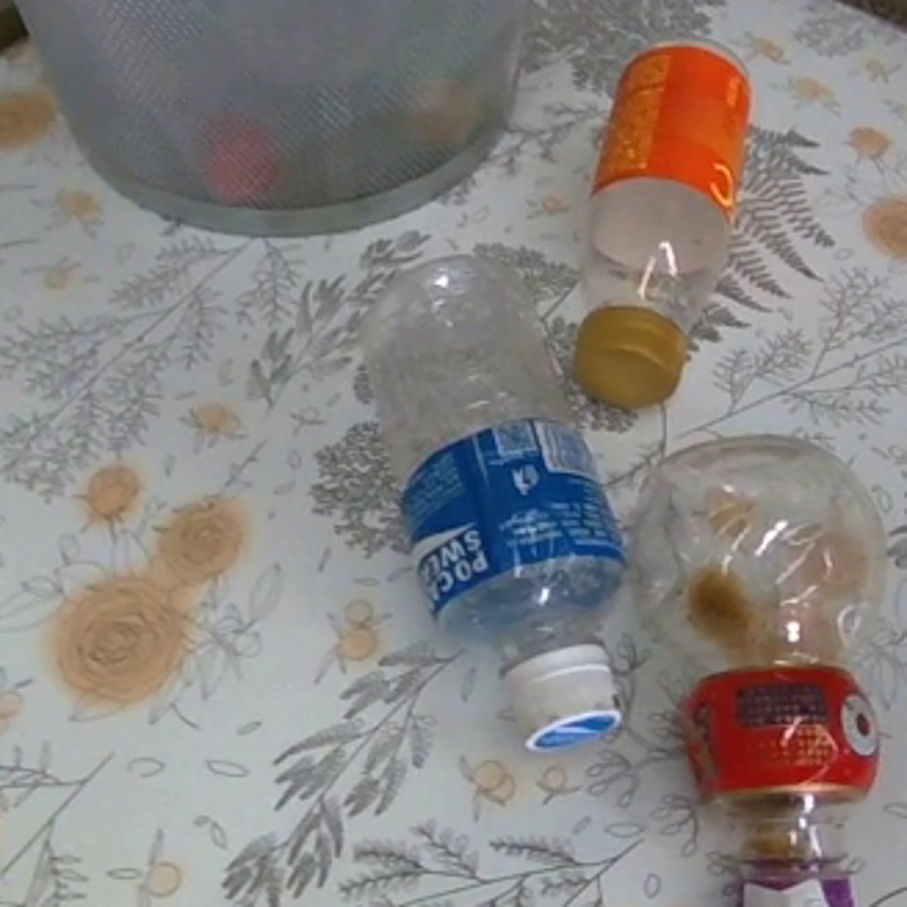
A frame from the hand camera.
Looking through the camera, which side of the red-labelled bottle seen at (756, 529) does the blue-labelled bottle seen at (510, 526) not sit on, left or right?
Right.

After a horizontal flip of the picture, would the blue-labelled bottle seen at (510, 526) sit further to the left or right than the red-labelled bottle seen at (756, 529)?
Right.

